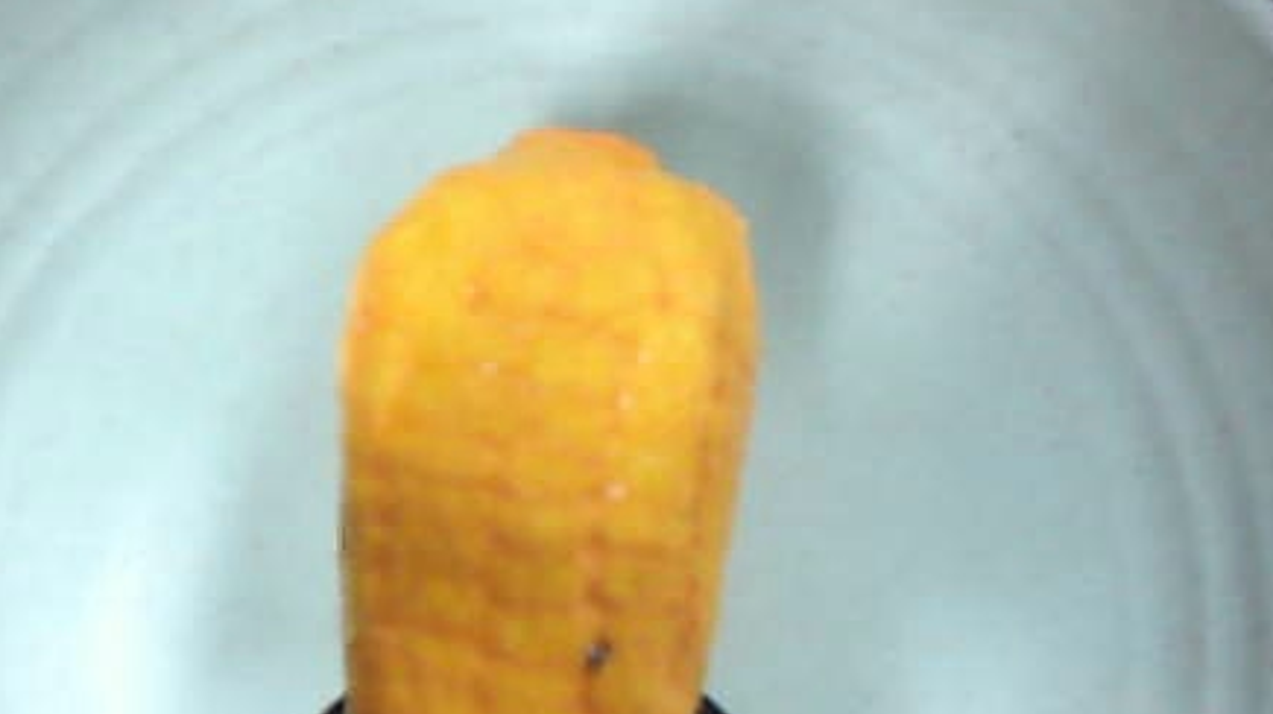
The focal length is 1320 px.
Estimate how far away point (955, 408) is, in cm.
16.2
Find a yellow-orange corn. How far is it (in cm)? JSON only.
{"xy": [551, 326], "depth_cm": 10.1}
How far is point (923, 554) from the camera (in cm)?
16.4
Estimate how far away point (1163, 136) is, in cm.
14.6
